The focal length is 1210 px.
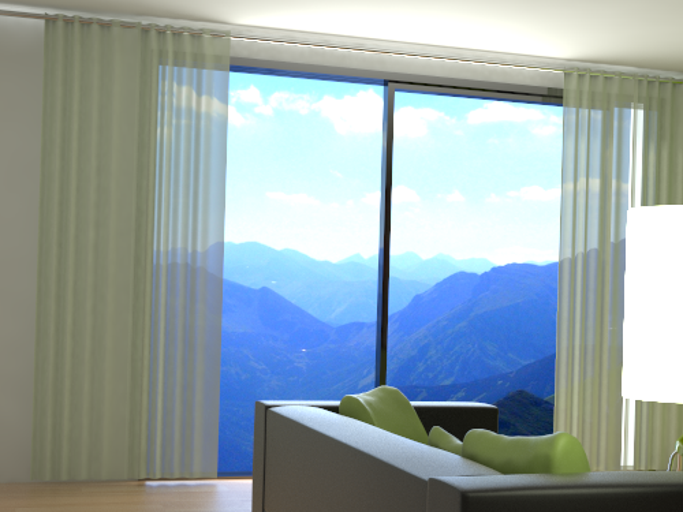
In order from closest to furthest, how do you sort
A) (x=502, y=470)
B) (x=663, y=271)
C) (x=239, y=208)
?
(x=663, y=271), (x=502, y=470), (x=239, y=208)

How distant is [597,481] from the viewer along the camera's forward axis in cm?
275

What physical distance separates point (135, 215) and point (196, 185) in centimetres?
38

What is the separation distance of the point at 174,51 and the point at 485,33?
178 centimetres

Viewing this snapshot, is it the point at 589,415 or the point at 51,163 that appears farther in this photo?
the point at 589,415

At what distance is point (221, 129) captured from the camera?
7078 millimetres

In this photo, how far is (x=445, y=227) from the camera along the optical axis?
13.8 meters

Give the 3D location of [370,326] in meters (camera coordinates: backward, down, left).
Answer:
(-13.72, 0.81, -0.33)

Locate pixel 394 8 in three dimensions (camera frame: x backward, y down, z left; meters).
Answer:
(-6.56, -1.32, -0.29)

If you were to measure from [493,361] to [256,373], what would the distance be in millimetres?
2672

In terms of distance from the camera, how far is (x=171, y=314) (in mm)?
6996

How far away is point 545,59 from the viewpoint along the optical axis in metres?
7.64

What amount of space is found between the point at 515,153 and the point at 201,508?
844cm

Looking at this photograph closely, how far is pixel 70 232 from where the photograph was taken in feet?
22.5

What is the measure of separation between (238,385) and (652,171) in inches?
267

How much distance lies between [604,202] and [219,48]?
260 centimetres

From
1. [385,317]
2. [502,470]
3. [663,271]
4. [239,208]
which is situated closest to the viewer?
[663,271]

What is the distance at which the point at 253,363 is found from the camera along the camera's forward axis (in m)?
13.5

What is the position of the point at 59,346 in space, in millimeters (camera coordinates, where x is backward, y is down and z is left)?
(-6855, 503, 1554)

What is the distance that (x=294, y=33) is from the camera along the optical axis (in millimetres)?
7257

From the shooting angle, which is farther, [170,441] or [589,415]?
[589,415]

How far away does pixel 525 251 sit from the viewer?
13639mm

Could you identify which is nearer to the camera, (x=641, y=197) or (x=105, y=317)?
(x=105, y=317)
